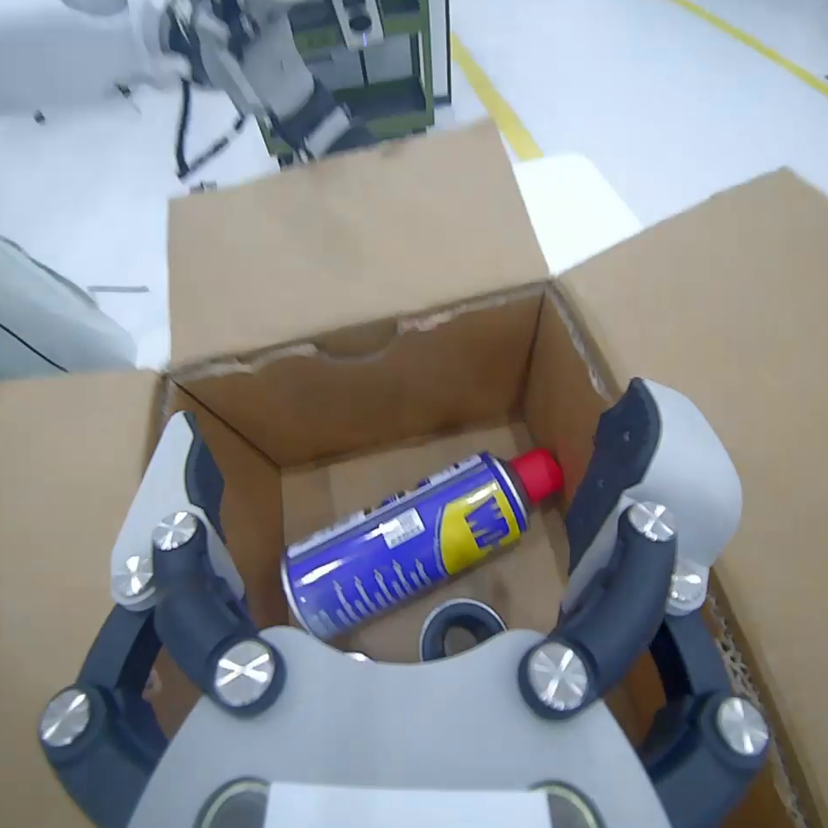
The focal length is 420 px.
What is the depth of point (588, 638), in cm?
5.9
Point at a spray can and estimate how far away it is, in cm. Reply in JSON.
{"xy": [361, 567], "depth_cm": 24.5}
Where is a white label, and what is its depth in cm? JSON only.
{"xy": [326, 824], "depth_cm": 4.1}
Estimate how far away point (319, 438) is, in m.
0.33
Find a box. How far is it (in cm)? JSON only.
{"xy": [373, 319], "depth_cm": 22.9}
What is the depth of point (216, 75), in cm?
25.3
